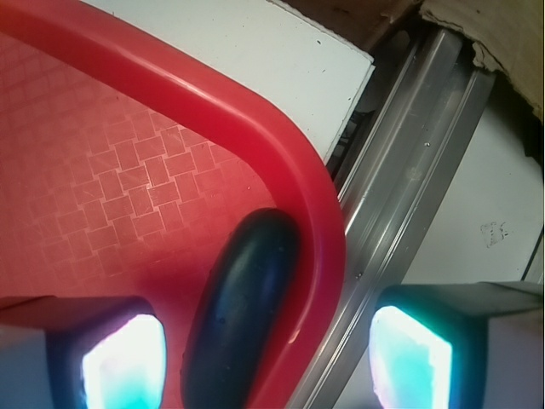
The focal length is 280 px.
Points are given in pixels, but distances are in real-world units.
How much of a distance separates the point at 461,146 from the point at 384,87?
3.8 centimetres

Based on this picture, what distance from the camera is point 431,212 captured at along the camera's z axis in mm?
98

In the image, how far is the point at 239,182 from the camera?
0.100 metres

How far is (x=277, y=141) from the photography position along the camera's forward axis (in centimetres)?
8.5

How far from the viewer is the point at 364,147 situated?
0.105 m

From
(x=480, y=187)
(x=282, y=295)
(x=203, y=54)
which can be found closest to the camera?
(x=282, y=295)

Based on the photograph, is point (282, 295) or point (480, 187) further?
point (480, 187)

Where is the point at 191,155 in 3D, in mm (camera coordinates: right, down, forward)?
(-24, -19, 99)

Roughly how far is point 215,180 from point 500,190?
0.442 feet

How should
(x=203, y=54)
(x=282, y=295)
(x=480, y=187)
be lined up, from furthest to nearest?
(x=480, y=187) → (x=203, y=54) → (x=282, y=295)

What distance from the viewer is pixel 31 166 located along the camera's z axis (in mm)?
92

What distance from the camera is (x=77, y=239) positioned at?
0.095 m

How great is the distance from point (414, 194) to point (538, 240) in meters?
0.099

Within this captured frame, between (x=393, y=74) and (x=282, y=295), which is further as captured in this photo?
(x=393, y=74)

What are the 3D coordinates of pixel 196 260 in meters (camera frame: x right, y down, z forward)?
(-0.022, 0.018, 0.099)

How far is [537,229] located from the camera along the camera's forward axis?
5.14 inches

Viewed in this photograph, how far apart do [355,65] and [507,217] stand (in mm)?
105

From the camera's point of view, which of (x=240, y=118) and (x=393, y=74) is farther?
(x=393, y=74)

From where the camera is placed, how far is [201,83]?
0.275 ft

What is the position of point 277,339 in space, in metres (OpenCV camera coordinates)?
(0.006, 0.041, 0.087)

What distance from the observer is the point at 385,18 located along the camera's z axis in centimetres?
10.2

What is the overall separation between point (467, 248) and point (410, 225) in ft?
0.171
